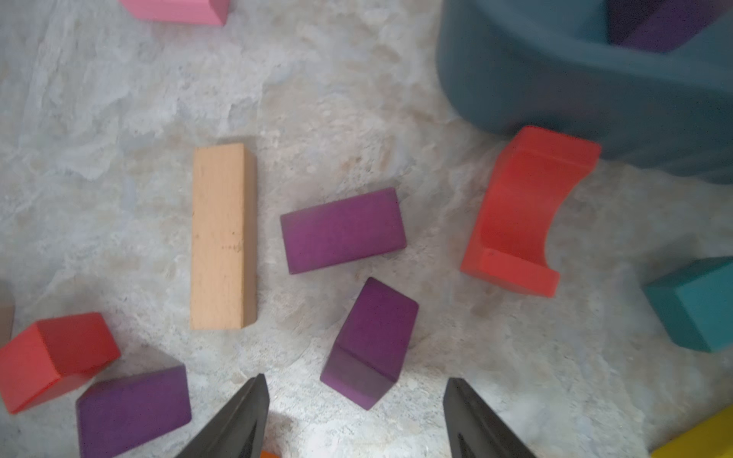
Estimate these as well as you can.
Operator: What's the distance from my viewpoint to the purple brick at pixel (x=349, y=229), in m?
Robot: About 0.125 m
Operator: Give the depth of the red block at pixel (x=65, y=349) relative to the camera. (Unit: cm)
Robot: About 12.5 cm
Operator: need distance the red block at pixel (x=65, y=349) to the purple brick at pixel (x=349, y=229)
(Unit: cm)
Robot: About 15.0 cm
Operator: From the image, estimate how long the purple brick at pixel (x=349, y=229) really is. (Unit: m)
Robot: About 0.059 m
